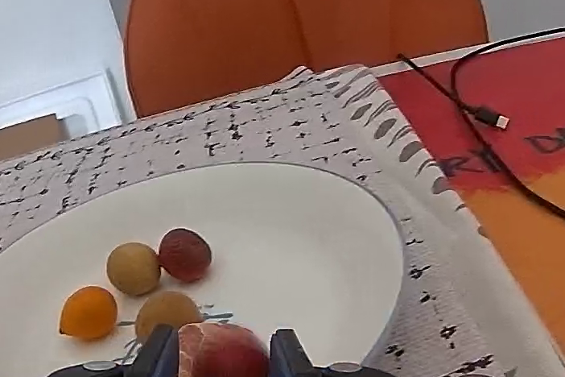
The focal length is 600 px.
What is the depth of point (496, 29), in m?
1.221
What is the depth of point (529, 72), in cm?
43.0
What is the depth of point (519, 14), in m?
1.092
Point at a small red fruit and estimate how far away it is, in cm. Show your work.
Position in the image: (184, 254)
Edges: (160, 243), (209, 267)
Apparent span = sqrt((209 - 160)^2 + (267 - 243)^2) = 55 px
Physical span ≈ 2.6 cm
Distance = focal length * physical span / apparent span = 600 * 2.6 / 55 = 28.4 cm
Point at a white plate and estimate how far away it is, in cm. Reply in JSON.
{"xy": [305, 243], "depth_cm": 27.1}
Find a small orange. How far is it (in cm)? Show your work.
Position in the image: (90, 312)
Edges: (60, 313), (117, 313)
Apparent span = 117 - 60 = 57 px
Physical span ≈ 2.6 cm
Distance = focal length * physical span / apparent span = 600 * 2.6 / 57 = 27.4 cm
